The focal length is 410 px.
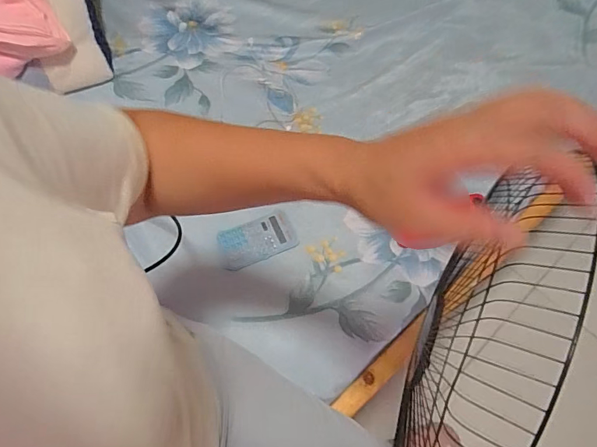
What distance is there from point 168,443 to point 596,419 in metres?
1.082

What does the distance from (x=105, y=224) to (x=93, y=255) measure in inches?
0.86

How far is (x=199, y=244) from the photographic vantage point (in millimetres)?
655

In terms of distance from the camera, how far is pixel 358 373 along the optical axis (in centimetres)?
61.4

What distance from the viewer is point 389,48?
2.839ft

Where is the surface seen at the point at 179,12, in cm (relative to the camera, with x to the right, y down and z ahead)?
(-25.0, -43.4, 85.7)

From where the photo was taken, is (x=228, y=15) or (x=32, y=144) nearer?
(x=32, y=144)

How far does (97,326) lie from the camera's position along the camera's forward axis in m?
0.216

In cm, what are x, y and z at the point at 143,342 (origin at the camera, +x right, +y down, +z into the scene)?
(-9.5, 7.3, 24.2)

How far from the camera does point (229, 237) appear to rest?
0.670 metres

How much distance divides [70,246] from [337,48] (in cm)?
75.6

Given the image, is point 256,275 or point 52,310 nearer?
point 52,310

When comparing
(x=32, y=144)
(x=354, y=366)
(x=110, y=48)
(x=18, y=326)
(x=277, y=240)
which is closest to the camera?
(x=18, y=326)

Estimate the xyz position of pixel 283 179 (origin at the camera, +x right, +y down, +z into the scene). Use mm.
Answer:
(-12, -30, 289)

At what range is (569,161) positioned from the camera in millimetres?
218

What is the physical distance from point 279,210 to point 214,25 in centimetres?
43.2

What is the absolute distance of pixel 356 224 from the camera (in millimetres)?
697

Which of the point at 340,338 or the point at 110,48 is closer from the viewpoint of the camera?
the point at 340,338

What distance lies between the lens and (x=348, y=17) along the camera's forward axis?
886 mm

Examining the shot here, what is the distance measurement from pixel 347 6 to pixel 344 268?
0.563 metres

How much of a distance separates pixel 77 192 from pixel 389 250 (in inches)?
20.92

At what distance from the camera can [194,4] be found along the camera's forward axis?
87.0 centimetres

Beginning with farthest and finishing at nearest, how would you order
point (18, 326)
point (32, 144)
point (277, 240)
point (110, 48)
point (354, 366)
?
point (110, 48)
point (277, 240)
point (354, 366)
point (32, 144)
point (18, 326)
